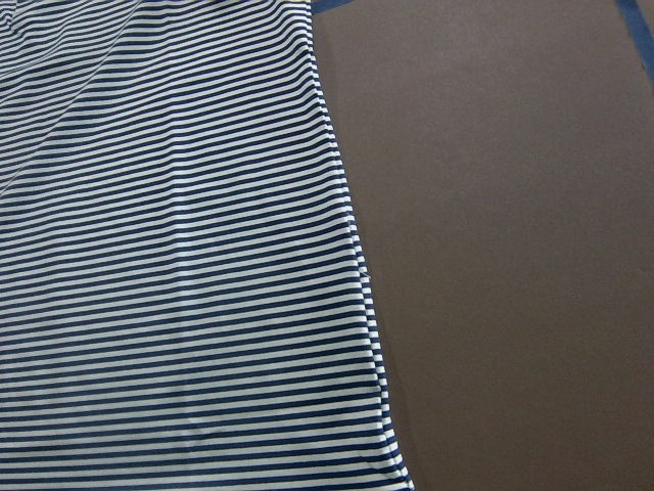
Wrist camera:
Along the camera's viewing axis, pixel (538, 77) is 278 millimeters out.
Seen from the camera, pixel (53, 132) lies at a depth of 346 millimeters.
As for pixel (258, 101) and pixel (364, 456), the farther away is pixel (258, 101).
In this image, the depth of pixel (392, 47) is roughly 306 millimeters.
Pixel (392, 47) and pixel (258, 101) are 96 millimeters apart.
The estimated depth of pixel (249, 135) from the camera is 314 millimeters.
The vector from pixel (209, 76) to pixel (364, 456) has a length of 266 millimeters.
